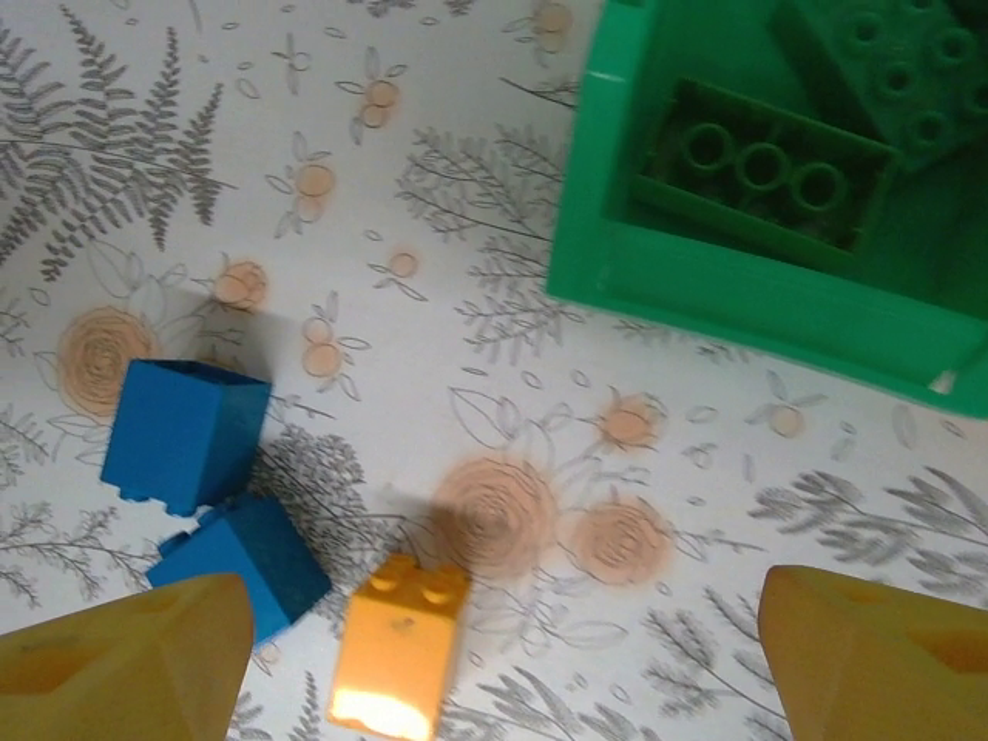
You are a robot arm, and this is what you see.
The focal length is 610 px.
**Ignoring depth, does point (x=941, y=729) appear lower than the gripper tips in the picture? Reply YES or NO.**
YES

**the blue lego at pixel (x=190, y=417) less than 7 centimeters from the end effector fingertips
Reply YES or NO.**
NO

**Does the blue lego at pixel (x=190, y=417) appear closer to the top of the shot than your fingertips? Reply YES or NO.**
YES

